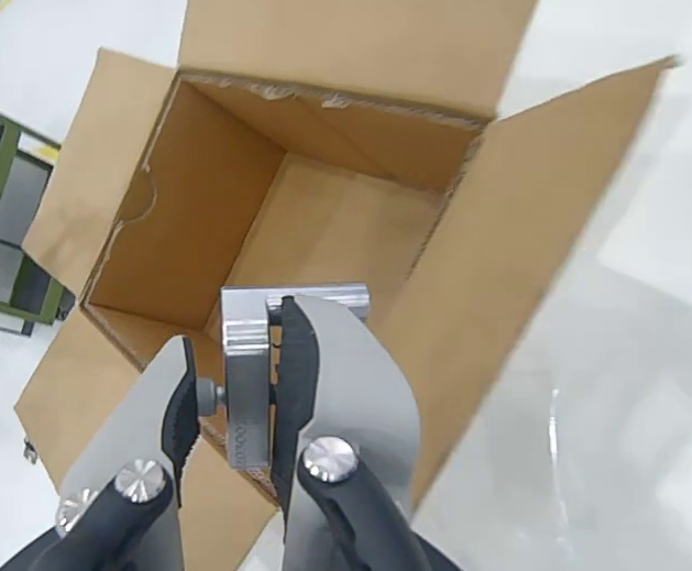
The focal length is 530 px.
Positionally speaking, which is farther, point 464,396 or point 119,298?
point 119,298

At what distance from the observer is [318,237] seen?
521mm

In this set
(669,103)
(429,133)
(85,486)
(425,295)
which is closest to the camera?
(85,486)

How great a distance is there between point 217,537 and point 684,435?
0.290 metres

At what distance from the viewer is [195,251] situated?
1.746ft

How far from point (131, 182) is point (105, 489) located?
435 millimetres

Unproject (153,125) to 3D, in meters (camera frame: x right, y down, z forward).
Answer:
(-0.172, -0.143, 0.460)

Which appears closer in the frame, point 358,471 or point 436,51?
point 358,471

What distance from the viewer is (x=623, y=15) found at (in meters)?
0.421

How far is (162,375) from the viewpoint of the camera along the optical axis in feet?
0.355

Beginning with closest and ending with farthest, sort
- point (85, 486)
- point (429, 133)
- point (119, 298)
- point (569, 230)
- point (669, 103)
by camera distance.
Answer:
point (85, 486), point (569, 230), point (429, 133), point (669, 103), point (119, 298)

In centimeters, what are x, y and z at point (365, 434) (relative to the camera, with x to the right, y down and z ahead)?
(0.3, 2.6, 9.2)

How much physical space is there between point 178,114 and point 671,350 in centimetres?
41.9

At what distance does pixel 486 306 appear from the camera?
0.207 meters

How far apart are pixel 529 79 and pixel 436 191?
110mm

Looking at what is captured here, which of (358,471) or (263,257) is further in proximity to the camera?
(263,257)

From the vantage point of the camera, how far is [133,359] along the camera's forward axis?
405mm

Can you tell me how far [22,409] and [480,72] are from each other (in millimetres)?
455

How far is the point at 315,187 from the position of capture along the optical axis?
0.542 m

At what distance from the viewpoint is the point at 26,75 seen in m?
2.913

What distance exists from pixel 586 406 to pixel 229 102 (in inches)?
14.73

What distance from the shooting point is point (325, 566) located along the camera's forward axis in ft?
0.255

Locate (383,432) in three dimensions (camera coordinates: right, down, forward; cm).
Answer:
(0.6, 2.6, 9.2)
